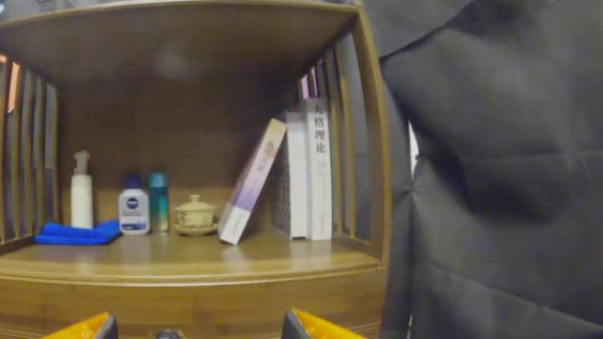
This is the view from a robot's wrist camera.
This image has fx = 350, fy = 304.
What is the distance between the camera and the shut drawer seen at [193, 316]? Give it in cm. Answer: 34 centimetres
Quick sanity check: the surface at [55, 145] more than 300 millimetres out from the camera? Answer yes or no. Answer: yes
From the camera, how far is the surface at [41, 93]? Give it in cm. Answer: 51 centimetres
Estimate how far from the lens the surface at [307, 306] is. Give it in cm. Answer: 38 centimetres
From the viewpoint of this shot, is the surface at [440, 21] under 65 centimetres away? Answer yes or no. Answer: no
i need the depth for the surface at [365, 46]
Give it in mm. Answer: 437 millimetres
